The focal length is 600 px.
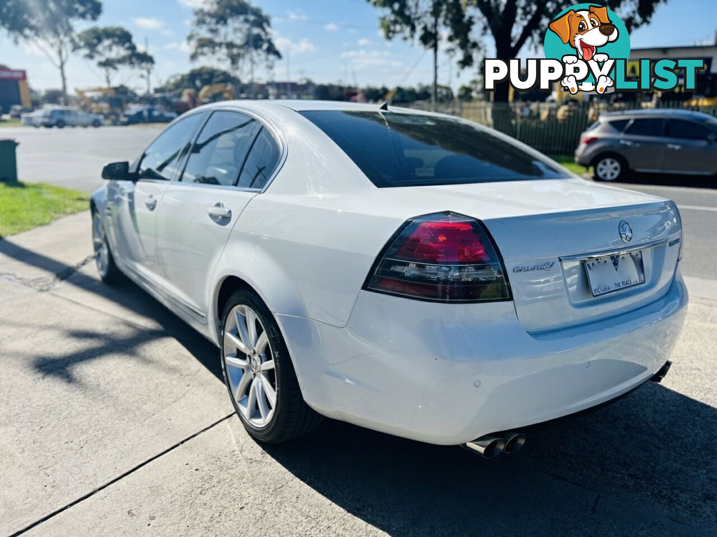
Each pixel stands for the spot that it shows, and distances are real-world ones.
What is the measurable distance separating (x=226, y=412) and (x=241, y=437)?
277 mm

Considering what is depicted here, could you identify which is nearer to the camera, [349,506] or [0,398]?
[349,506]

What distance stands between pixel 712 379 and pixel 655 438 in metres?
0.87

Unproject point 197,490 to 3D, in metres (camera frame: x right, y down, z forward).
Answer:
(-0.67, 0.93, 2.49)

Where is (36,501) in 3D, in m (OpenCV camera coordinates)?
(-1.31, 0.95, 2.42)

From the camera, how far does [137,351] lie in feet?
12.8

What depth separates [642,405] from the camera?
322 cm

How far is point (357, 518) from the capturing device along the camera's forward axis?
7.62ft

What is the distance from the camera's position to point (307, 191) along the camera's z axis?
2600 millimetres

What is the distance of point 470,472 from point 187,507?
3.96 ft

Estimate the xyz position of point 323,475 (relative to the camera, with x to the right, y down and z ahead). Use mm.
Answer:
(-152, 905, 2598)

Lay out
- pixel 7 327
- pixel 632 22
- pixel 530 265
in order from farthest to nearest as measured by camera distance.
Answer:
pixel 632 22 → pixel 7 327 → pixel 530 265

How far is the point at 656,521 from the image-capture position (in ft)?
7.54

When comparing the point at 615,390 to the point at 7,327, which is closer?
the point at 615,390

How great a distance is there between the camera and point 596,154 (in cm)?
1302

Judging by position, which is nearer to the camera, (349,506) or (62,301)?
(349,506)

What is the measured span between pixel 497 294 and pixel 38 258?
5.82 meters

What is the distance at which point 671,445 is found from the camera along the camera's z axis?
2.83 metres

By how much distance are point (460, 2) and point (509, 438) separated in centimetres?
2064

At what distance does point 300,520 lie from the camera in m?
2.31

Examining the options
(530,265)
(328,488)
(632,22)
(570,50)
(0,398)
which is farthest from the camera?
(632,22)

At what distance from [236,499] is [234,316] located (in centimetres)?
87

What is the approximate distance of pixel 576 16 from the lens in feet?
58.6
